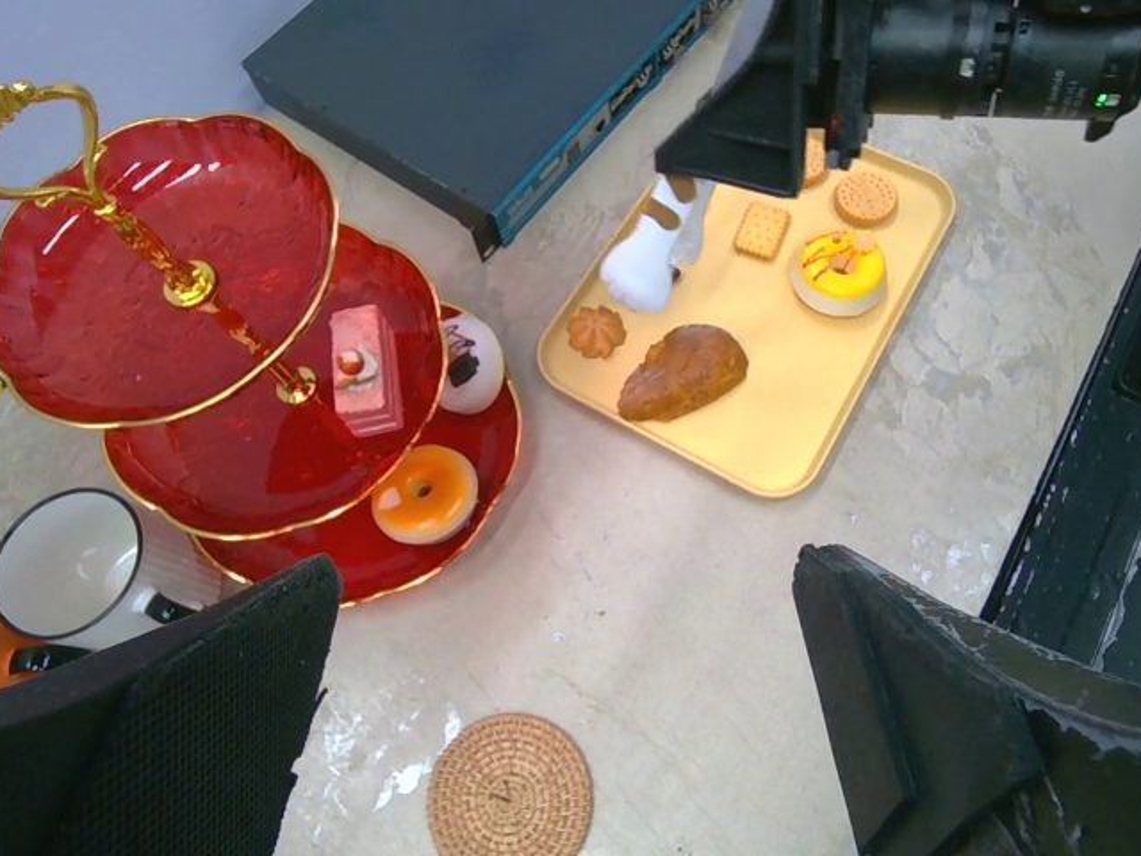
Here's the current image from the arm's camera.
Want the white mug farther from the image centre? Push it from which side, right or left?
Right

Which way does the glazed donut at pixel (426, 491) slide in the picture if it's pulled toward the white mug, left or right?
Left

